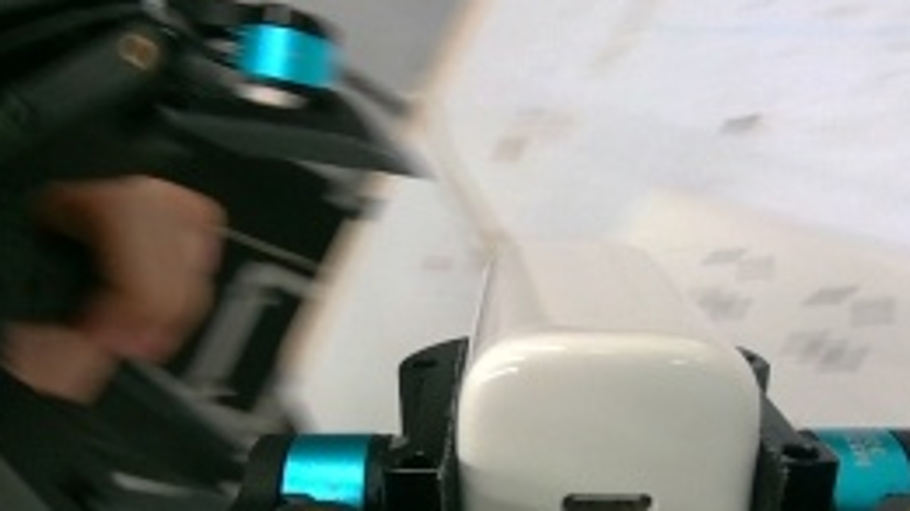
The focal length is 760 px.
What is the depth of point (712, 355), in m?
0.075
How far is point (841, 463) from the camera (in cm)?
8.4
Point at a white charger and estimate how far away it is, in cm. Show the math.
Location: (607, 411)
Opposite edges: (463, 502), (747, 502)
Apparent size = 747 − 463 = 284 px
True size ≈ 3.0 cm
Distance = focal length × true size / apparent size = 760 × 3.0 / 284 = 8.0 cm
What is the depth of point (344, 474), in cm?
8.4
